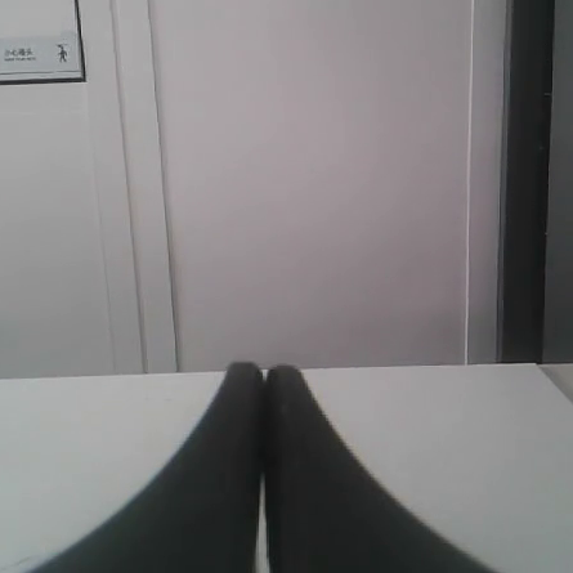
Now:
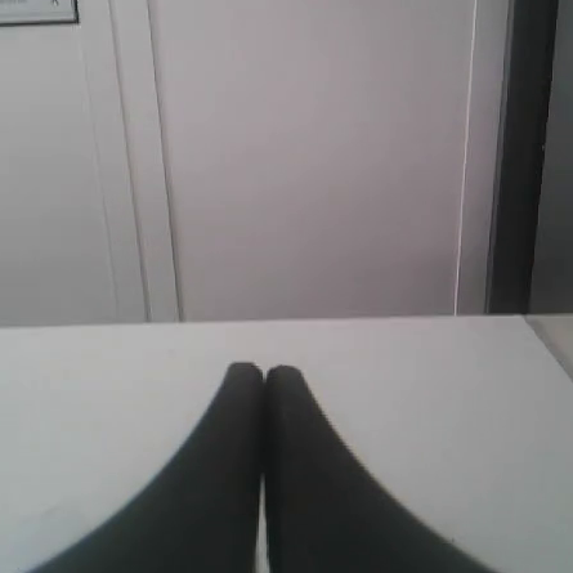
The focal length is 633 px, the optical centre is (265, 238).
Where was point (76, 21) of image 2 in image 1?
[83, 79]
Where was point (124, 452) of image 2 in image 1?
[112, 498]
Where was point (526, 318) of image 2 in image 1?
[539, 366]
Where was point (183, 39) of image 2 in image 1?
[186, 95]
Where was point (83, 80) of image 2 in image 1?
[87, 136]
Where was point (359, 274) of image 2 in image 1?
[364, 332]
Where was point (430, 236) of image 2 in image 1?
[436, 291]
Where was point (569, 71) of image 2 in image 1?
[568, 123]
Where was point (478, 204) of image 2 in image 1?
[483, 258]
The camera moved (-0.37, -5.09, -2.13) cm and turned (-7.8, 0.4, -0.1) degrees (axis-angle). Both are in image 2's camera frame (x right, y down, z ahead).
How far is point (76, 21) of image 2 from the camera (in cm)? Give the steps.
Match in image 1: (83, 79)
Lens distortion: small
Without the rotation = (83, 79) rotated by (7.8, -0.4, 0.1) degrees = (70, -17)
Parallax in y = -17 - 21 = -38 px
Pixels from centre = -17 - 238 = -255 px
Depth = (focal length * move down - pixels from centre * move ahead) / parallax = (633 * (-5.09) - (-255) * (-2.13)) / (-38) = (-3221.97 - 543.15) / (-38) = -3765.12 / (-38) = 99.1 cm
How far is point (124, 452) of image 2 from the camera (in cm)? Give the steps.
Match in image 1: (112, 498)
Lens distortion: small
Without the rotation = (112, 498) rotated by (7.8, -0.4, 0.1) degrees = (114, 402)
Parallax in y = 402 - 452 = -50 px
Pixels from centre = 402 - 238 = 164 px
Depth = (focal length * move down - pixels from centre * move ahead) / parallax = (633 * (-5.09) - 164 * (-2.13)) / (-50) = (-3221.97 - (-349.32)) / (-50) = -2872.65 / (-50) = 57.5 cm
